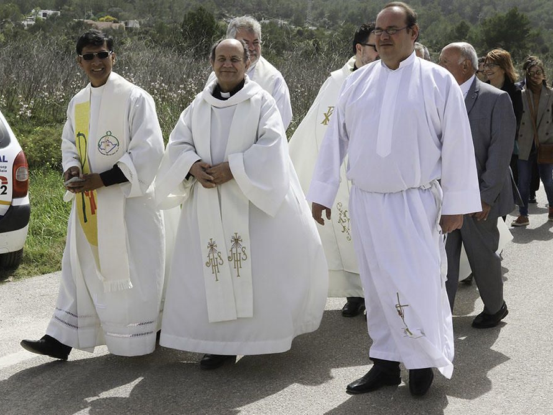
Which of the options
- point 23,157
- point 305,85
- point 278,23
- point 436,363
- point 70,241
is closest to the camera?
point 436,363

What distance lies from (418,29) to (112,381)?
2.58 m

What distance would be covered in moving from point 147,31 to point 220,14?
26.6 m

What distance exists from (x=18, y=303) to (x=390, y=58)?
3551 mm

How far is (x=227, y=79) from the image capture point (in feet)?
17.0

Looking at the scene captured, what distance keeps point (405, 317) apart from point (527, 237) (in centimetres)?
480

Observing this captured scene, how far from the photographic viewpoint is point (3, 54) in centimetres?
1702

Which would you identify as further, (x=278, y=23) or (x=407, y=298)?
(x=278, y=23)

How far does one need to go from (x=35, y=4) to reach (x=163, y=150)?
54.5 metres

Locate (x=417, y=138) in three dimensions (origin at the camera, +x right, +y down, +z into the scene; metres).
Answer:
(0.74, -0.36, 4.53)

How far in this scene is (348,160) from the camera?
15.6 feet

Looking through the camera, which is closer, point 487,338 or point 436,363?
point 436,363

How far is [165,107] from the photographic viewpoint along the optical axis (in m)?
13.9

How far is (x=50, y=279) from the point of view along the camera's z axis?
23.7ft

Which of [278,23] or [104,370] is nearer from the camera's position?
[104,370]

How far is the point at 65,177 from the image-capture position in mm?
5278

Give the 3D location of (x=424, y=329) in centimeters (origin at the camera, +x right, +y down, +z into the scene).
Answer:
(76, 63, 447)

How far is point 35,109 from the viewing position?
13.7 metres

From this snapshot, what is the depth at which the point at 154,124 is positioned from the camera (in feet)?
17.4

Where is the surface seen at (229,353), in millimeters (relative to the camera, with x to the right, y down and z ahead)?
(-271, 848, 5031)

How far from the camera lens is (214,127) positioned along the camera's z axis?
205 inches

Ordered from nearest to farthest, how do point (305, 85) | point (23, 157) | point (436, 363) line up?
point (436, 363) < point (23, 157) < point (305, 85)

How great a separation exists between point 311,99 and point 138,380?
11343 mm
